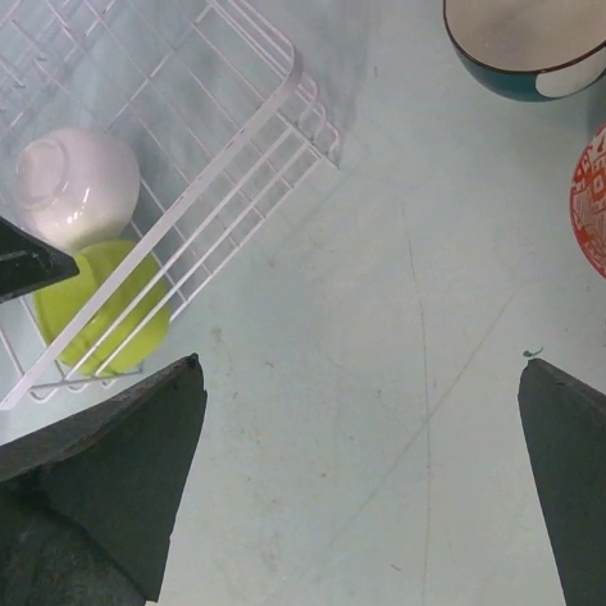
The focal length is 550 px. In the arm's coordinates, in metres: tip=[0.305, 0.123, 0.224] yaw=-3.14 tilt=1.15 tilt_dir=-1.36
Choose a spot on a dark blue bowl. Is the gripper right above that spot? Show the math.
Dark blue bowl: at (555, 82)
Going straight down, the gripper lands at: (504, 402)
Gap right in the picture ~ 0.047 m
Gap up in the picture ~ 0.174 m
Picture right, in the arm's axes = (cos(yaw), sin(yaw)) = (cos(-3.14), sin(-3.14)) = (-1.000, -0.002)
Picture up, in the arm's axes = (-sin(yaw), cos(yaw)) = (0.002, -1.000)
Move = gap right * picture right + gap up * picture up = 0.047 * (-1.000, -0.002) + 0.174 * (0.002, -1.000) = (-0.047, -0.174) m
New position = tip + move = (0.305, 0.123) + (-0.047, -0.174) = (0.258, -0.051) m
Length of the move = sqrt((-0.047)**2 + (-0.174)**2) = 0.180 m
Lined up (within 0.02 m)? 0.180 >= 0.02, so no
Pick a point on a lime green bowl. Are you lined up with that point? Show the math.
Lime green bowl: at (60, 300)
Going straight down, the gripper lands at: (504, 402)
Gap right in the picture ~ -0.302 m
Gap up in the picture ~ 0.075 m
Picture right, in the arm's axes = (cos(yaw), sin(yaw)) = (cos(-3.14), sin(-3.14)) = (-1.000, -0.002)
Picture up, in the arm's axes = (-sin(yaw), cos(yaw)) = (0.002, -1.000)
Move = gap right * picture right + gap up * picture up = -0.302 * (-1.000, -0.002) + 0.075 * (0.002, -1.000) = (0.302, -0.074) m
New position = tip + move = (0.305, 0.123) + (0.302, -0.074) = (0.607, 0.049) m
Length of the move = sqrt(0.302**2 + (-0.074)**2) = 0.311 m
Lined up (within 0.02 m)? 0.311 >= 0.02, so no
